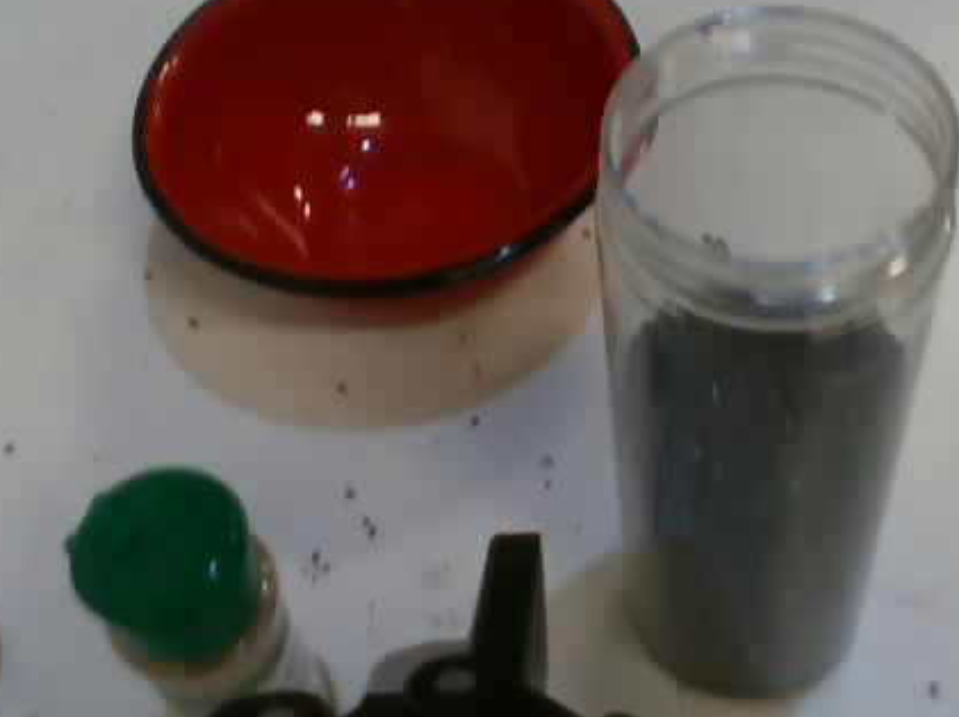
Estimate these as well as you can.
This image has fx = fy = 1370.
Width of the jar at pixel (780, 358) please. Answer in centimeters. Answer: Roughly 5.8 cm.
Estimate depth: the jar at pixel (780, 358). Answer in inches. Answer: Roughly 9.2 in.
